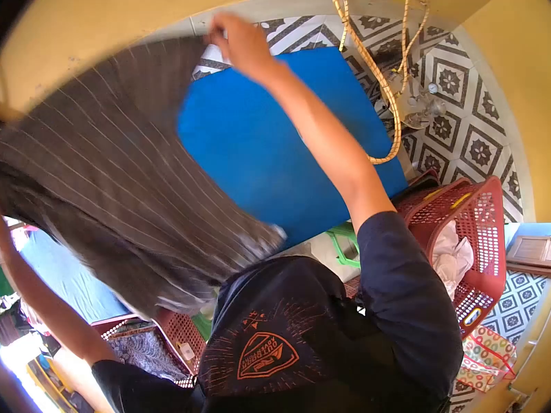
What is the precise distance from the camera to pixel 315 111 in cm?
27.3

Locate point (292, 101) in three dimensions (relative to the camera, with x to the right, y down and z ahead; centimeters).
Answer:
(2.2, -14.9, 27.6)

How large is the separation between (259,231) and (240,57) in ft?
1.45

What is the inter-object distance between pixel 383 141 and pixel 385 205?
54.6 centimetres

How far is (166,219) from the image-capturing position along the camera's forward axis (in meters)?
0.39

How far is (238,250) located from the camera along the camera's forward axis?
57.6 cm

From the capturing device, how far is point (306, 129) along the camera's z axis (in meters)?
0.30

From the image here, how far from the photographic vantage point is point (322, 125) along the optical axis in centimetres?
28.0

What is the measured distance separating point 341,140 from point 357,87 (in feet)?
1.96

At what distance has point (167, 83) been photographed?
0.890 ft

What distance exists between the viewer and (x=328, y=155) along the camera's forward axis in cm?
30.2

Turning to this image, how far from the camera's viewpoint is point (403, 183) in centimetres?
71.3

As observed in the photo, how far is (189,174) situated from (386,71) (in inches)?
51.11

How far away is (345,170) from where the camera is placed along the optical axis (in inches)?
11.72

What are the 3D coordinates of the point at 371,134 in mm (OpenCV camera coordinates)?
(354, -269, 701)

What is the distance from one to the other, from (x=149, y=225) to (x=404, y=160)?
178.5 cm

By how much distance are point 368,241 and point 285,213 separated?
361 mm

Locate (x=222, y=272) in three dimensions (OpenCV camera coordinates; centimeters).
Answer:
(-15.5, 18.9, 58.1)
